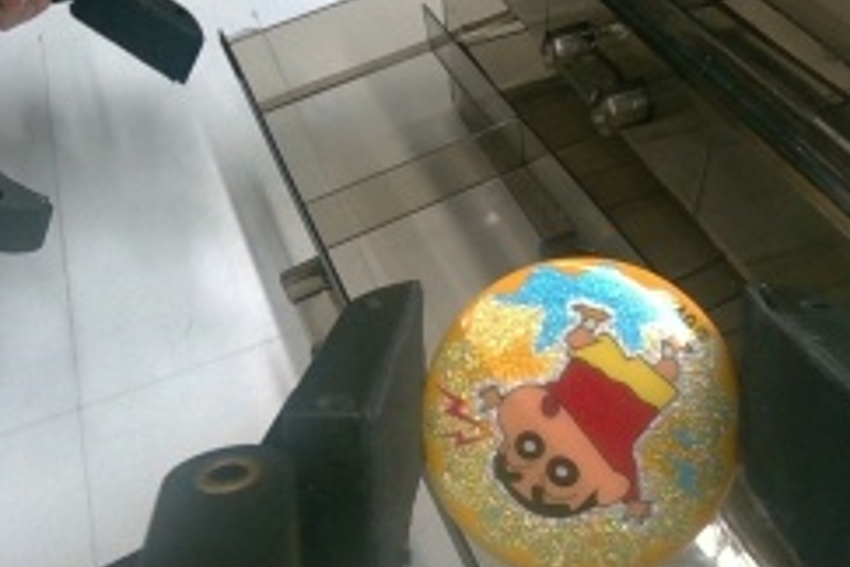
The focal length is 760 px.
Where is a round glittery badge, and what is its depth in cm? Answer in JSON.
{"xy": [582, 393], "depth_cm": 8.5}
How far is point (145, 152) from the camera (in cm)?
29.1
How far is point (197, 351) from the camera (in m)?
0.23
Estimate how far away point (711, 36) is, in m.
0.14
